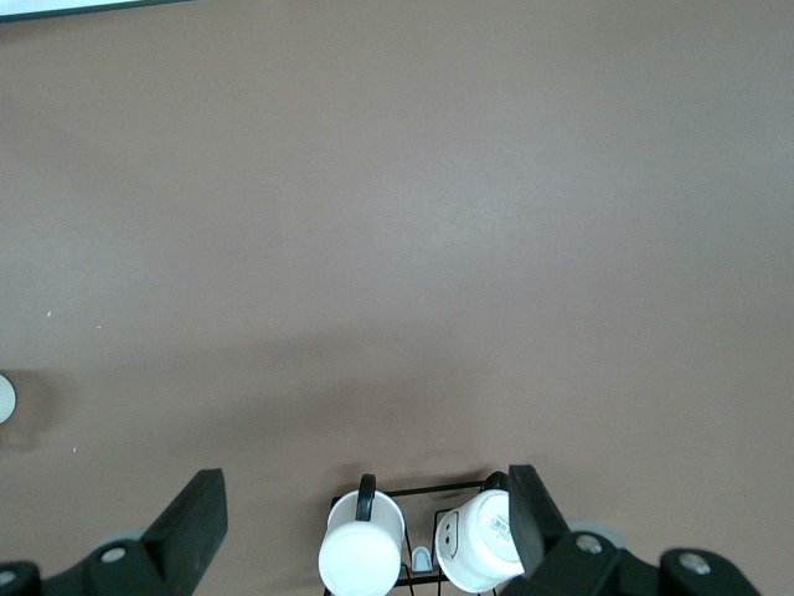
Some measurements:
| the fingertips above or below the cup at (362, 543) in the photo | Above. |
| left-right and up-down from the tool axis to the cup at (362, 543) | 2.7 cm left; 25.1 cm down. |
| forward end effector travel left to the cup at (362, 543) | 34.0 cm. |
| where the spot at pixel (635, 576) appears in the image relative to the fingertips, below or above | Below. |
